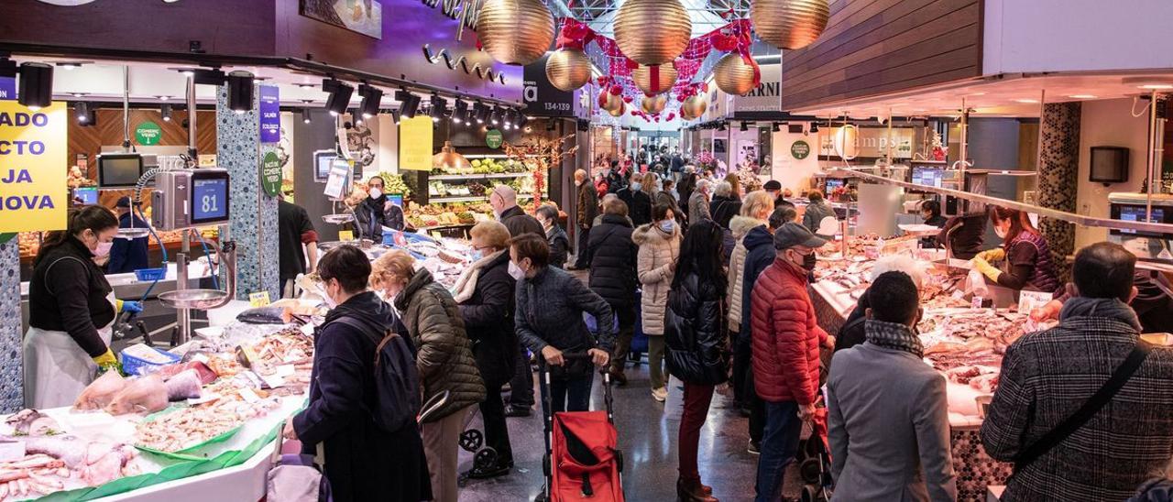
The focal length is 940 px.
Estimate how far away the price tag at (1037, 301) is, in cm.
576.6
